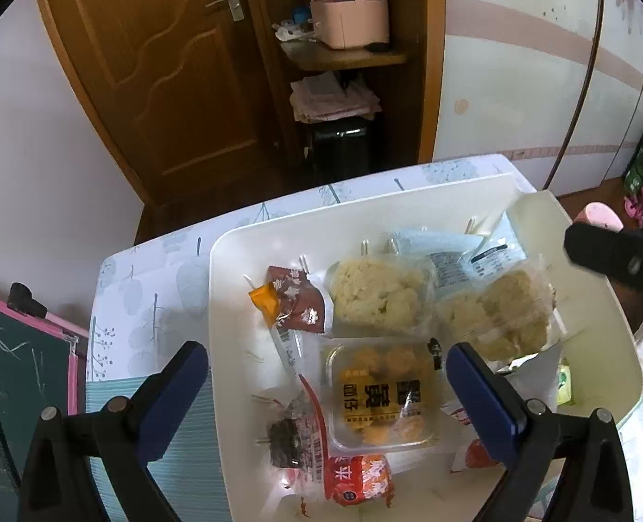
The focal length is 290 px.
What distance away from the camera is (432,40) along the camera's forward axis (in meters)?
0.469

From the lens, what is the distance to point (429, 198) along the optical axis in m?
0.228

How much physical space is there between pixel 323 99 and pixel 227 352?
951 millimetres

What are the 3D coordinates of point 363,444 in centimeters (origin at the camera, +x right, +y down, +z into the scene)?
(2.9, 12.7, 16.7)

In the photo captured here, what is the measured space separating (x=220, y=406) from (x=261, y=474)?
0.065 m

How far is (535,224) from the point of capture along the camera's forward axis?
0.228m

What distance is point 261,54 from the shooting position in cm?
93.3

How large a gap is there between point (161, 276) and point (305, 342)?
0.739 ft

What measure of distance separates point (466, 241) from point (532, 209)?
91 millimetres

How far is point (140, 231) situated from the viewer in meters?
1.269

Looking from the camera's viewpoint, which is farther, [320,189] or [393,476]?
[320,189]

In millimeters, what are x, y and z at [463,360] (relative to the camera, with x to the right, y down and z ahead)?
(52, 37, 91)

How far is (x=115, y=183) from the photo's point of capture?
1.098m

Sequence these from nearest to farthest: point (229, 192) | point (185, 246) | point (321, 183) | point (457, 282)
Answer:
point (457, 282) < point (185, 246) < point (321, 183) < point (229, 192)

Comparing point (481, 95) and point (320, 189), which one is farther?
point (481, 95)

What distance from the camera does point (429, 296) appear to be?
20.2 centimetres

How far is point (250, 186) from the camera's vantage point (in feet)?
4.562

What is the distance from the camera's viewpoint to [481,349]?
15.6cm

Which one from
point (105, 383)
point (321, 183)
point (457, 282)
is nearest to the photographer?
point (457, 282)

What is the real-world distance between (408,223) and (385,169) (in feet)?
2.826

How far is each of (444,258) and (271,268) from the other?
0.151 metres

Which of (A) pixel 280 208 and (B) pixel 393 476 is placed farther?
(A) pixel 280 208

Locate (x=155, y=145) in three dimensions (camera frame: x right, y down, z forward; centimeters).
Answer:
(-81.0, -56.5, 113.8)
